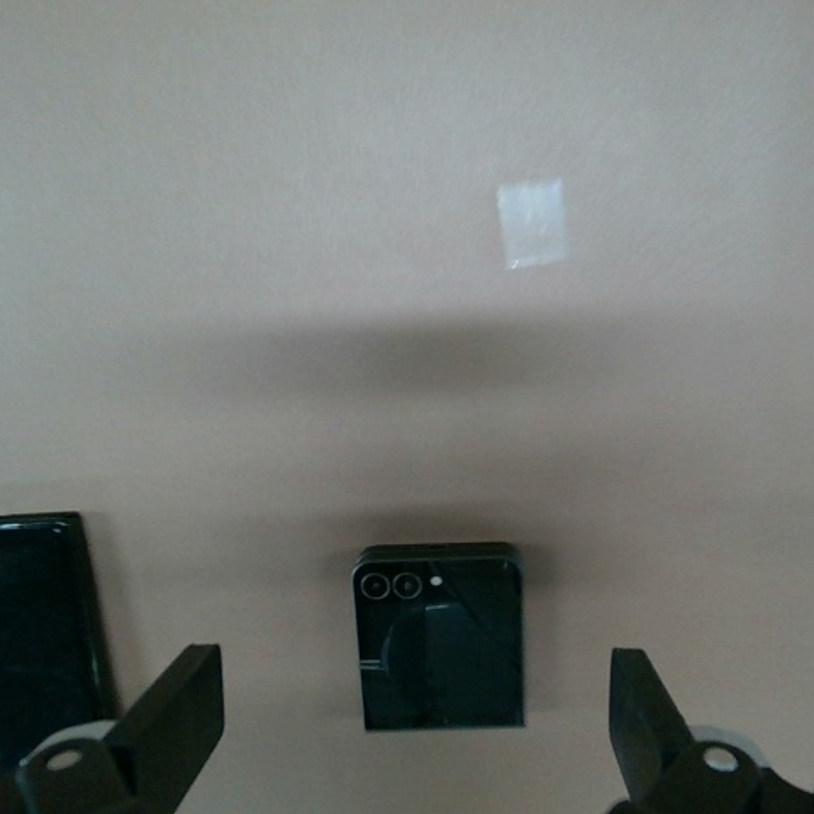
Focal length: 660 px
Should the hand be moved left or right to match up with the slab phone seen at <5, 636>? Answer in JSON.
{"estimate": "left"}

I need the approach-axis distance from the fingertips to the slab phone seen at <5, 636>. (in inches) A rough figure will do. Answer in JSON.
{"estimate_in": 5}

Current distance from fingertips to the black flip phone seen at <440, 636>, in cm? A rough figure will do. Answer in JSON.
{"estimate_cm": 11}

